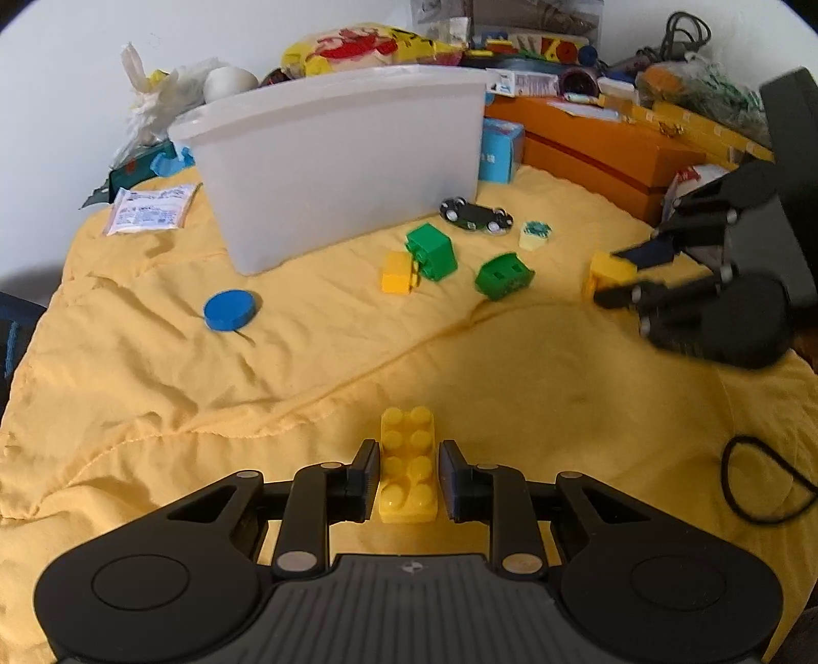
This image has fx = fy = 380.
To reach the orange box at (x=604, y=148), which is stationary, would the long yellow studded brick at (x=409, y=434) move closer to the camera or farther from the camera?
Farther.
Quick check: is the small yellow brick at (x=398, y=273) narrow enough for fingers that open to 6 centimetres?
Yes.
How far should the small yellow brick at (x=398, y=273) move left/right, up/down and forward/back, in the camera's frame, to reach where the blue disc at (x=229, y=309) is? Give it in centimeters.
Left by 11.8 centimetres, down by 2.3 centimetres, back by 0.9 centimetres.
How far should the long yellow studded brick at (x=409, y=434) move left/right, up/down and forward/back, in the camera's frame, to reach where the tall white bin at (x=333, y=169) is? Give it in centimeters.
Left by 5.7 centimetres, up by 17.3 centimetres, forward by 11.0 centimetres.
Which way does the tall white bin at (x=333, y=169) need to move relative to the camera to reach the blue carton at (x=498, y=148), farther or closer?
Farther.
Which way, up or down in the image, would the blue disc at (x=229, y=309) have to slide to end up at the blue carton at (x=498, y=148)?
Up.
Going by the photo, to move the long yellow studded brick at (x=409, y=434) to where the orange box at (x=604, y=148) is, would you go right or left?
Right.
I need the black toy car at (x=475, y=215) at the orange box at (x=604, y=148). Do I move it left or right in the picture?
Right.
